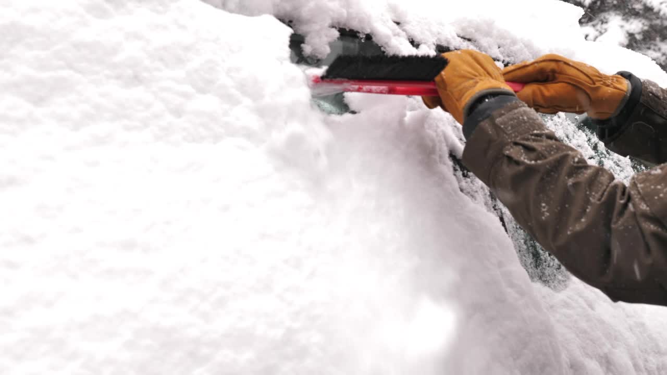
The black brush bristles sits 100 cm from the camera.
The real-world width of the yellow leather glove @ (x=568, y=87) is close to 11 cm.
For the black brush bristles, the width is 4 cm.
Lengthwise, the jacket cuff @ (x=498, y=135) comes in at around 14 cm.
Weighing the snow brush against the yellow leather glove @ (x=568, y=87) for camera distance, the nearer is the snow brush.
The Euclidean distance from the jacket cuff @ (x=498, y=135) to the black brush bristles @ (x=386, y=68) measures 23 cm.
